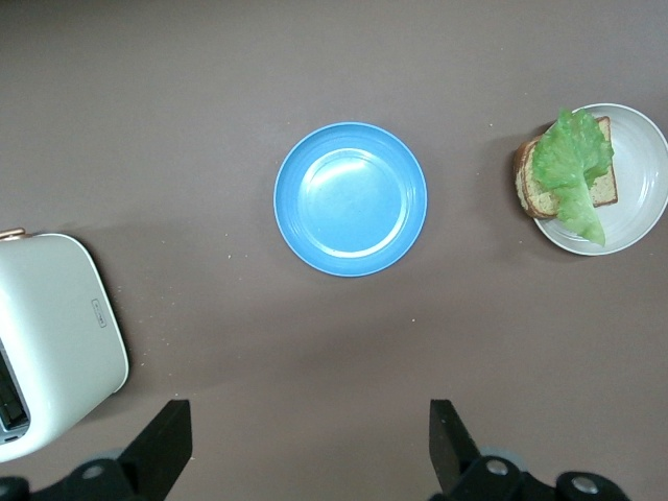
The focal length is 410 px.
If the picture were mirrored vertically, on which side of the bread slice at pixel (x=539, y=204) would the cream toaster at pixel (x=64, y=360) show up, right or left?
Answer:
Left
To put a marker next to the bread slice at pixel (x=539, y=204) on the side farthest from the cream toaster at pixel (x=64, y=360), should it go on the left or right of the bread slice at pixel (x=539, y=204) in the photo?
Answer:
Right
